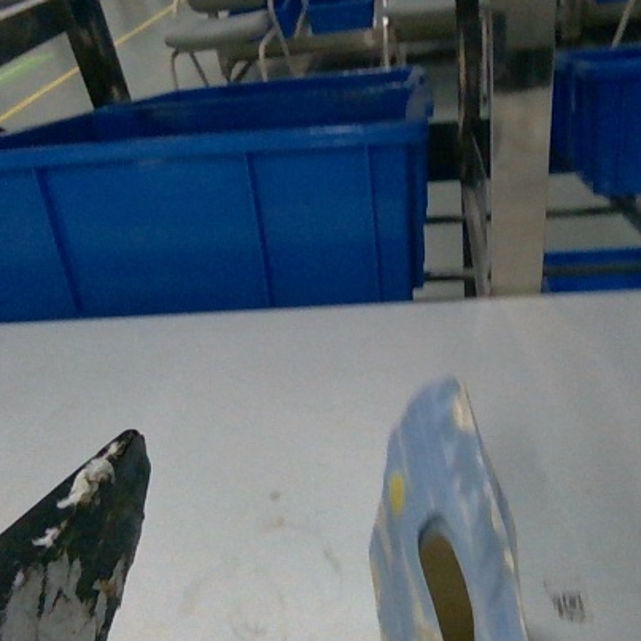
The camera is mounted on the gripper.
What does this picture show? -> Two worn gripper fingers, one dark and one wrapped in light blue material, are over a pale tabletop, with blue plastic bins and chairs behind it.
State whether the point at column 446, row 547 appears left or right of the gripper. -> right
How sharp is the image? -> Somewhat soft and grainy
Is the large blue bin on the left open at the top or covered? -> It is open at the top.
